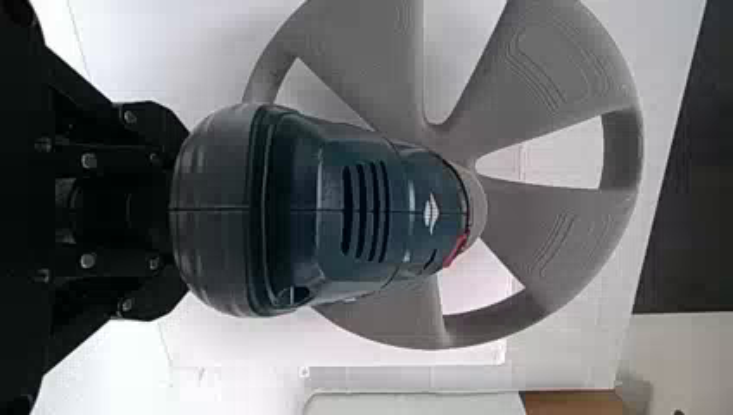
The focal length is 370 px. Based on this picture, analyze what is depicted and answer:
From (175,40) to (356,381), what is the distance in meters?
1.110

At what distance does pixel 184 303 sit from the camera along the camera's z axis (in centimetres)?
41.5

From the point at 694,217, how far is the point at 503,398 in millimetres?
766

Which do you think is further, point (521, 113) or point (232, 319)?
point (232, 319)

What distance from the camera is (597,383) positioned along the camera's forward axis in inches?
46.62

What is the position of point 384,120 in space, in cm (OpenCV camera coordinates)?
(1.3, -6.3, 26.3)

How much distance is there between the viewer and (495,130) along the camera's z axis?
0.251 metres

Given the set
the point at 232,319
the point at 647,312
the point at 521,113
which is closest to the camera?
the point at 521,113

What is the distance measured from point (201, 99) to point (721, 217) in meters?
1.353

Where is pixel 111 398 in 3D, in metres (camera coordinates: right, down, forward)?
(-0.251, 0.186, 0.365)

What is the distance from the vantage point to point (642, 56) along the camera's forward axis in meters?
0.855

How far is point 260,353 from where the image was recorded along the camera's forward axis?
43.8 centimetres

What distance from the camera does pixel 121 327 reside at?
37.5 cm

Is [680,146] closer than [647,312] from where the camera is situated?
Yes

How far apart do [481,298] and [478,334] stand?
9.6 centimetres

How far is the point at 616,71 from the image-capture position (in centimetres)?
22.3

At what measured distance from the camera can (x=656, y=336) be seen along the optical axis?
1227 millimetres

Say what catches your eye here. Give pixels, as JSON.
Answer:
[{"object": "drill", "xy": [294, 199]}]
